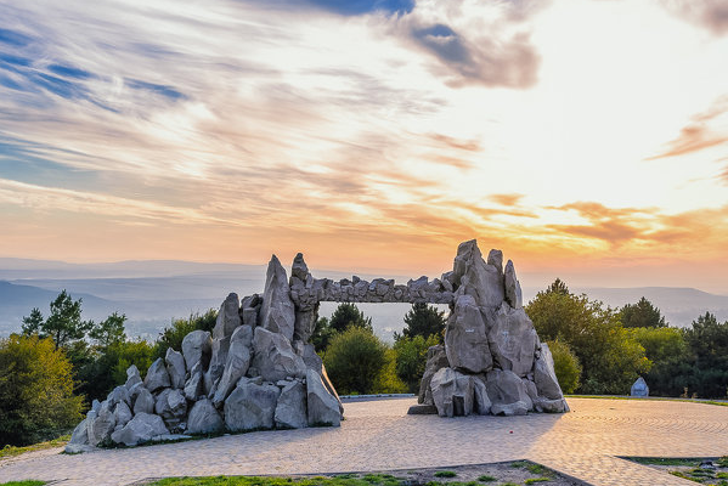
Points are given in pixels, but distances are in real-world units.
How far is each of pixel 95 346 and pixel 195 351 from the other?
104 ft

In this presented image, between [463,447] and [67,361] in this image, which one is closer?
[463,447]

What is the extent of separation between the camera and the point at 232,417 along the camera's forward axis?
22.7m

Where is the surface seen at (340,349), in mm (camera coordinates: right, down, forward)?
(-1614, 6710, 43236)

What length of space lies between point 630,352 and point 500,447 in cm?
3495

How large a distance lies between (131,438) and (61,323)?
38327 mm

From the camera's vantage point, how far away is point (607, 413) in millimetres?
26112

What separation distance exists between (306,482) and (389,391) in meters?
27.5

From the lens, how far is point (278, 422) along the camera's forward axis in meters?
22.8

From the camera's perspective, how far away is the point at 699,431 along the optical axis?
869 inches

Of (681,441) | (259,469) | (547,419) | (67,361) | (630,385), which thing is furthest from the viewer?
(630,385)

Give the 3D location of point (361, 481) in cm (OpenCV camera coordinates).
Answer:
(-11, 514, 1487)

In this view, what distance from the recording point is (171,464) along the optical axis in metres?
17.5

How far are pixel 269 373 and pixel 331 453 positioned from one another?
20.1 ft

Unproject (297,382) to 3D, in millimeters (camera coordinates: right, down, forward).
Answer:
(-2394, 4847, 23772)

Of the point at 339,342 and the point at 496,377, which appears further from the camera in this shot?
the point at 339,342

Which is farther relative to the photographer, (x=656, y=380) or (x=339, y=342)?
(x=656, y=380)

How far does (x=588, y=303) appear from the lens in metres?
52.2

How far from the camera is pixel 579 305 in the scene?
50751mm

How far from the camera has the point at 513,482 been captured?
14775 mm

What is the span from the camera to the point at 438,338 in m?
50.9

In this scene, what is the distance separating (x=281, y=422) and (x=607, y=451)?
994cm

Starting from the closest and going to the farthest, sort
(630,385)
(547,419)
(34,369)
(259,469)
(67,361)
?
(259,469) → (547,419) → (34,369) → (67,361) → (630,385)
